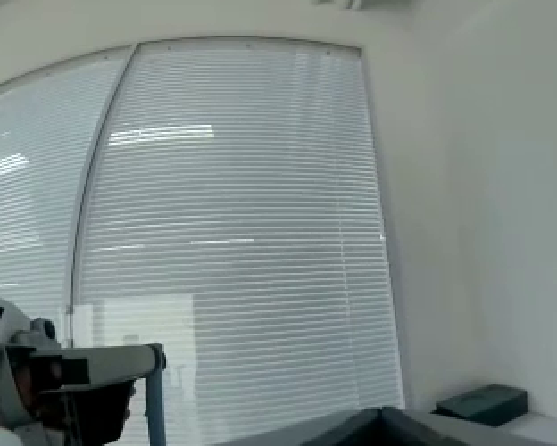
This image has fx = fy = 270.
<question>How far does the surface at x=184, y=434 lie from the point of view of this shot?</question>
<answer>Estimated at 70.1 centimetres.</answer>
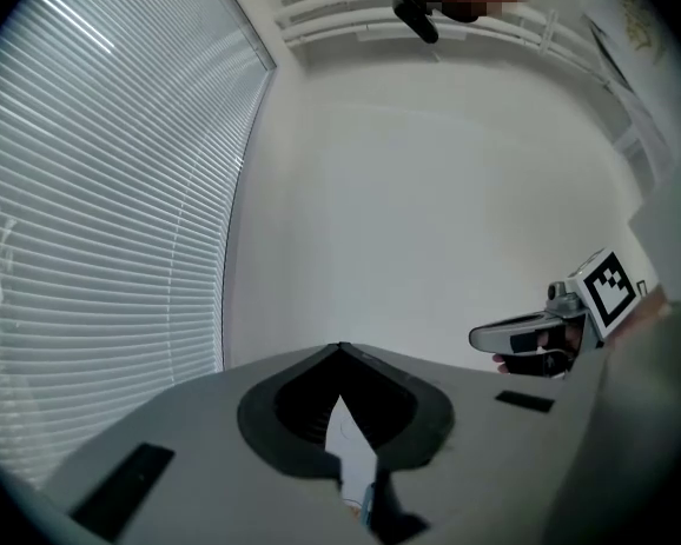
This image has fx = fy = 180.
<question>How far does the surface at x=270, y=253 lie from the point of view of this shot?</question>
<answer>Estimated at 71.3 centimetres.</answer>
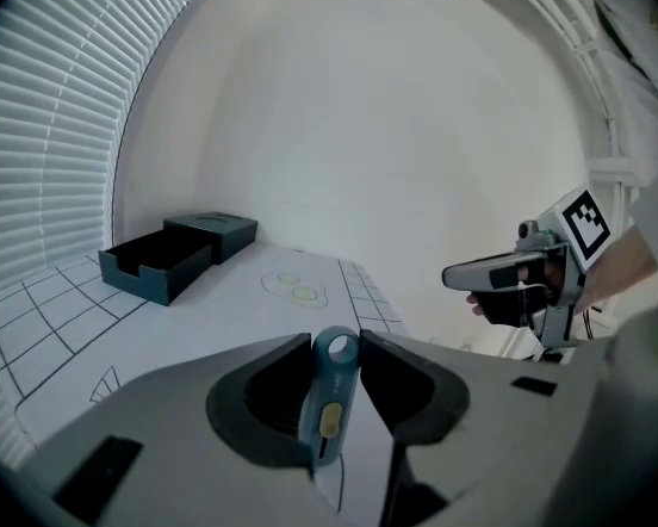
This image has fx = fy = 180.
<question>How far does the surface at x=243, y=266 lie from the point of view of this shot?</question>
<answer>Estimated at 35.6 centimetres.</answer>
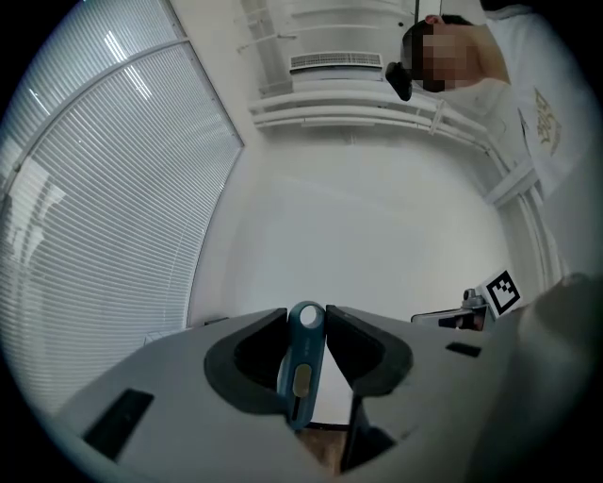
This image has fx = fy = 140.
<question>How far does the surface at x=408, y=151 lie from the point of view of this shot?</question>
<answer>Estimated at 122.3 centimetres.</answer>
